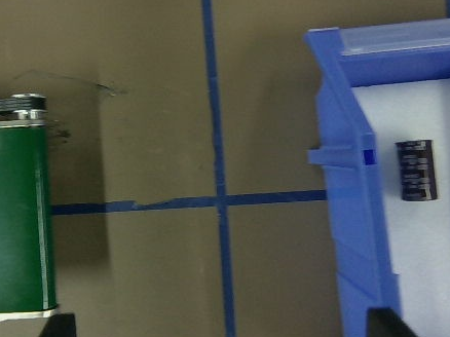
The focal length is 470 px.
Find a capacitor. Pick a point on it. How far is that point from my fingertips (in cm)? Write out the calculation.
Where the fingertips would meet: pixel (218, 320), depth ~ 16.0 cm
Capacitor: pixel (416, 152), depth ~ 41.5 cm
Forward = object depth - fingertip depth = 41.5 - 16.0 = 25.5 cm
Right of the fingertips ~ 19.1 cm
Down from the fingertips ~ -5.1 cm
Total distance = sqrt(forward**2 + right**2 + down**2) = sqrt(25.5**2 + 19.1**2 + (-5.1)**2) = 32.3 cm
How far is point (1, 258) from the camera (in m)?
0.388
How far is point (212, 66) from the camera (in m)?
0.461
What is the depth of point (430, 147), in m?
0.412
